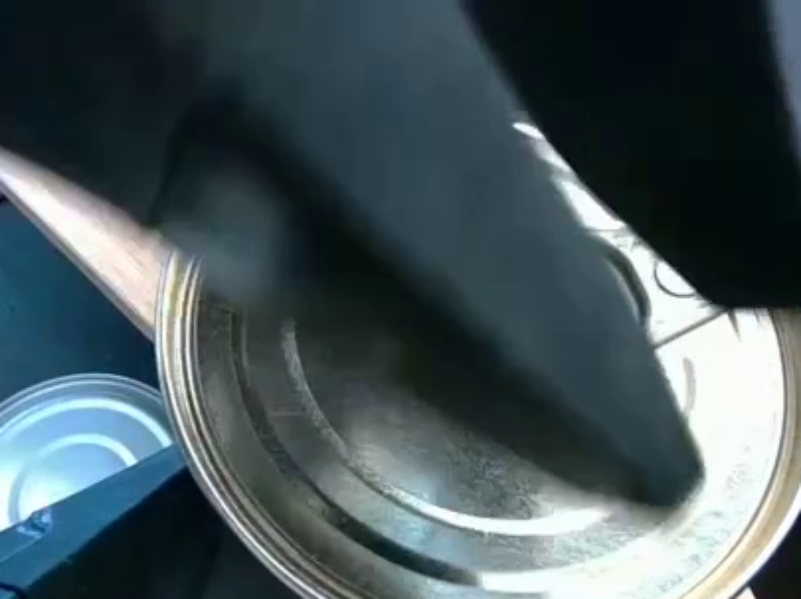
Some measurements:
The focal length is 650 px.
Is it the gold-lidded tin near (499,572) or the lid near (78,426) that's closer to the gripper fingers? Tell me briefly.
The nearer one: the gold-lidded tin.

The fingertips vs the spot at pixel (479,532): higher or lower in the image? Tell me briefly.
The fingertips are higher in the image.

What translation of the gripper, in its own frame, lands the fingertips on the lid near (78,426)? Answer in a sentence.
The gripper should go 0.139 m to the left, 0.051 m down and 0.115 m forward.

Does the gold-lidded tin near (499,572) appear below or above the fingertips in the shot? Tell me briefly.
In the shot, the gold-lidded tin near (499,572) is below the fingertips.

